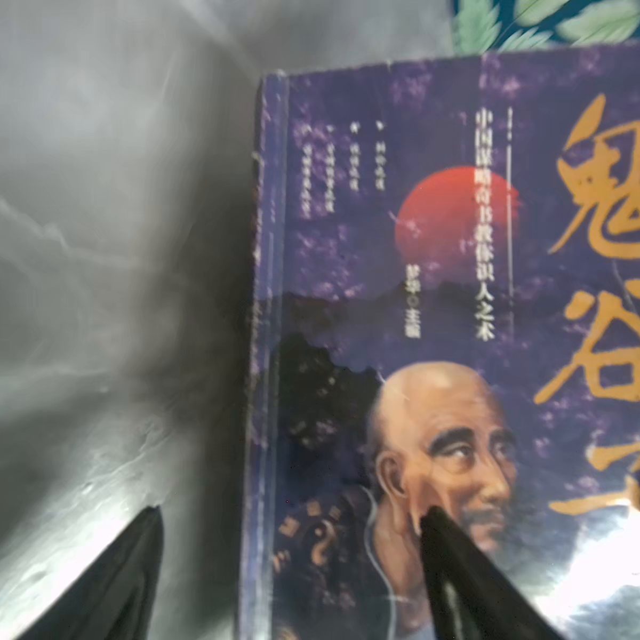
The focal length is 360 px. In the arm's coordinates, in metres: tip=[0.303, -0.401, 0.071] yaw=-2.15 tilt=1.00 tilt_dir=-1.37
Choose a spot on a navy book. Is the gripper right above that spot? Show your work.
Navy book: pixel (509, 216)
Spot straight below the gripper: (246, 515)
Error right in the picture ≈ 0.048 m
Error up in the picture ≈ 0.084 m
Picture right, in the arm's axes = (cos(yaw), sin(yaw)) = (cos(-2.15), sin(-2.15)) = (-0.547, -0.837)
Picture up, in the arm's axes = (-sin(yaw), cos(yaw)) = (0.837, -0.547)
Move = error right × picture right + error up × picture up = 0.048 × (-0.547, -0.837) + 0.084 × (0.837, -0.547) = (0.044, -0.086) m
Goal = tip + move = (0.303, -0.401) + (0.044, -0.086) = (0.347, -0.487) m
Distance to move = √(0.044² + (-0.086)²) = 0.097 m
Lined up (within 0.02 m)? 0.097 ≥ 0.02, so no
